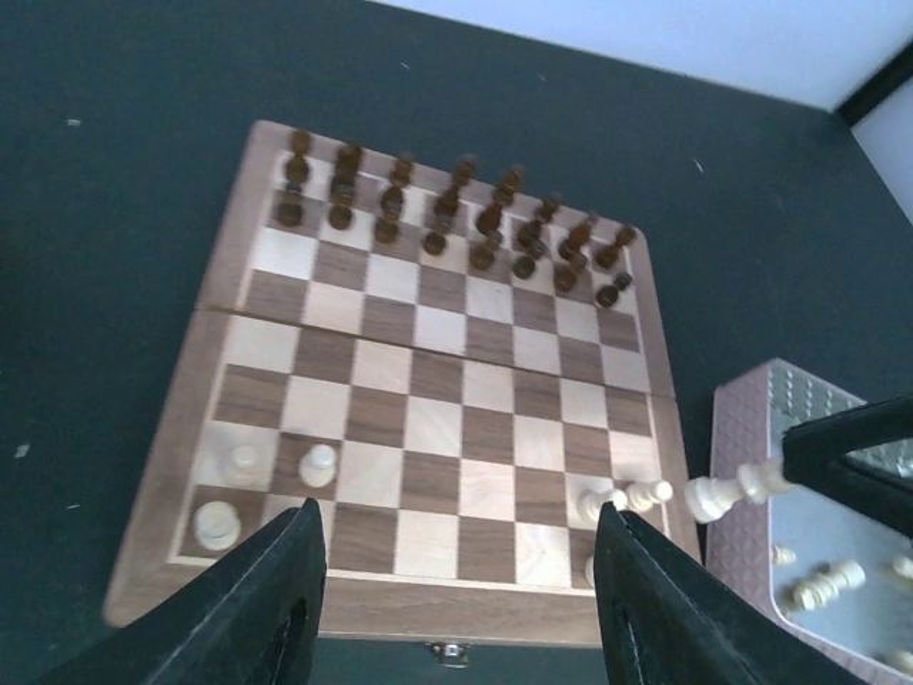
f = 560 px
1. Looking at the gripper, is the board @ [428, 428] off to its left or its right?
Left.
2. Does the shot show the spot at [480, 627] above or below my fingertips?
Below.
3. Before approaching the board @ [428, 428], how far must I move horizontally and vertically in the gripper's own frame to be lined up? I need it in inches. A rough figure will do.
Left 1in, down 4in.
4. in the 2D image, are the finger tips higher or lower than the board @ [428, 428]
Lower.
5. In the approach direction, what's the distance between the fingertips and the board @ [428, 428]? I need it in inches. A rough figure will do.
7in.
